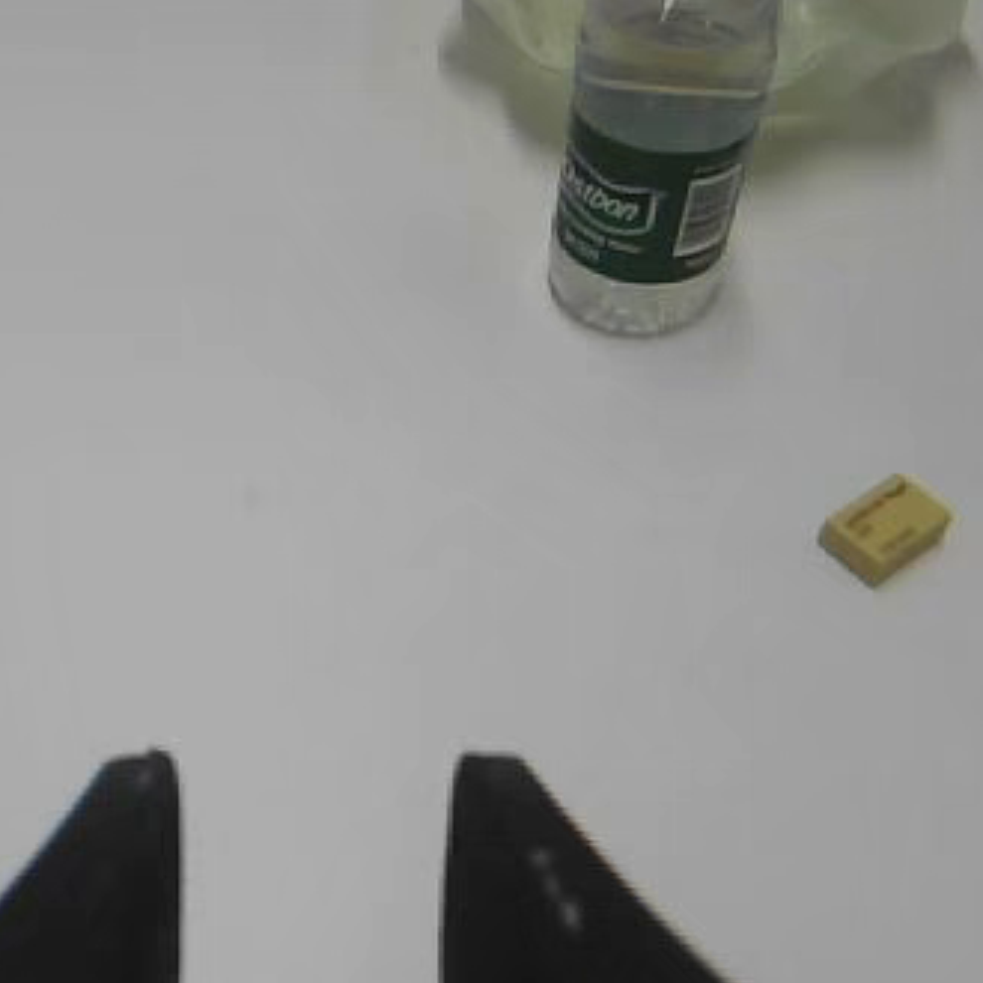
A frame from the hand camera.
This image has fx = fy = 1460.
Side of the bottle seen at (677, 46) the gripper is on (as seen in the image): left
If the robot picked up the bottle, it would carry it to the yellow eraser by moving it to the right in the frame.
The vertical direction in the image that takes the gripper toward the bottle is up.
The answer for where the yellow eraser is vertically in the image relative to the bottle is down.
